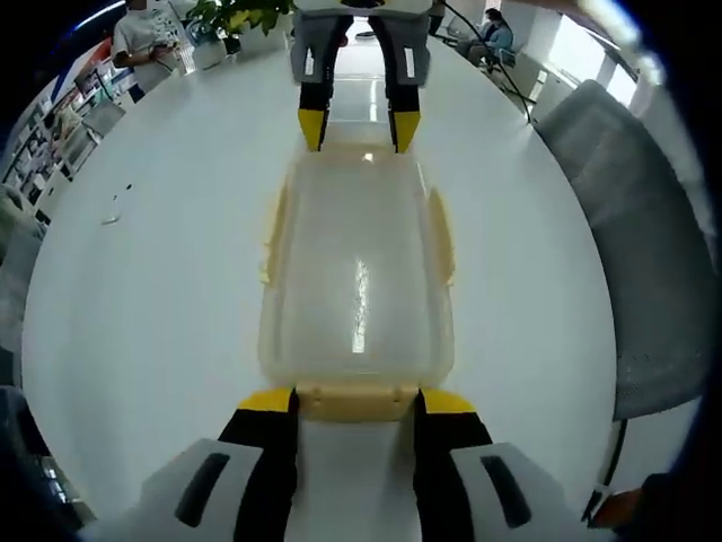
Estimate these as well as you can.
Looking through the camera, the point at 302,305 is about 13.5 centimetres away.
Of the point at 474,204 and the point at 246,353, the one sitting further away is the point at 474,204.
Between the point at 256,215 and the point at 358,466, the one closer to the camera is the point at 358,466.
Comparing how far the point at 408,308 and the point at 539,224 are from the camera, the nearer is the point at 408,308.
